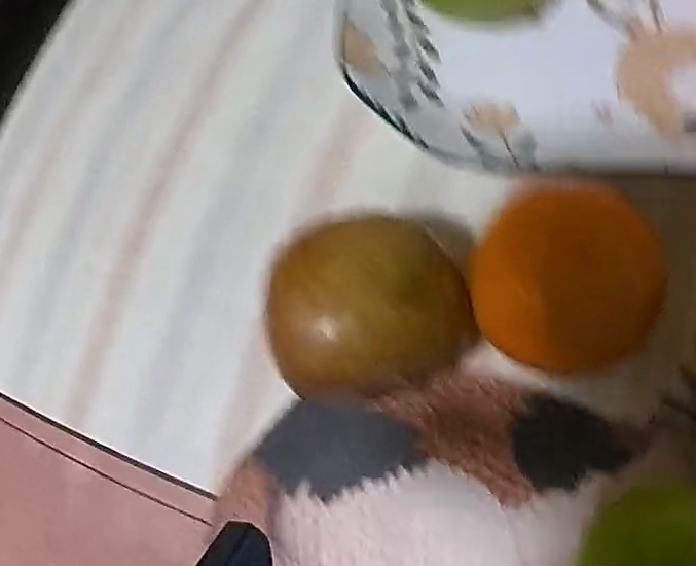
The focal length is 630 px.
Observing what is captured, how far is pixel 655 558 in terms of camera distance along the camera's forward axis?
145 mm

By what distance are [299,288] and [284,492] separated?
0.287ft

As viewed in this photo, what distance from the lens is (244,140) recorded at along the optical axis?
277 millimetres

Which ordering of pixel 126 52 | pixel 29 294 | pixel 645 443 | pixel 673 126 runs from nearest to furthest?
pixel 645 443 < pixel 673 126 < pixel 29 294 < pixel 126 52

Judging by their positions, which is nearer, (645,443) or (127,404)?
(645,443)

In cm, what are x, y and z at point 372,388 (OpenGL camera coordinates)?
(0.7, -3.1, -18.5)

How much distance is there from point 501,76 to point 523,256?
0.10 m

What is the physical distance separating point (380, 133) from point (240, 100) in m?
0.07

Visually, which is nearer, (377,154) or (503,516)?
(503,516)

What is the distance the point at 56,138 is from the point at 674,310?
1.030 ft

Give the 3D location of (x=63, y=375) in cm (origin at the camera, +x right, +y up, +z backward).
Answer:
(-13.4, -3.8, -27.0)

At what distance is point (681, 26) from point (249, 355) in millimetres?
229

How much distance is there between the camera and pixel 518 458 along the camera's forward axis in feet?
0.68

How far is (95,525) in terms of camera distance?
24.5 centimetres

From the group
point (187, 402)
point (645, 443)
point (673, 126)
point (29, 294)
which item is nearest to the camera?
point (645, 443)

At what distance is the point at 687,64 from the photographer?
22.6 centimetres

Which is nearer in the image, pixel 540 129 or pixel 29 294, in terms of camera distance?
pixel 540 129

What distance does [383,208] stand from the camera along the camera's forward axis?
248mm

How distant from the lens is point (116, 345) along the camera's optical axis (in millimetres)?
265

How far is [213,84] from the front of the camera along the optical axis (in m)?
0.29

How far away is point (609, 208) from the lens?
18.2 centimetres

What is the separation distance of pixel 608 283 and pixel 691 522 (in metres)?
0.07

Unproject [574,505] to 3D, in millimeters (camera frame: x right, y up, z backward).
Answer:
(76, -76, -196)
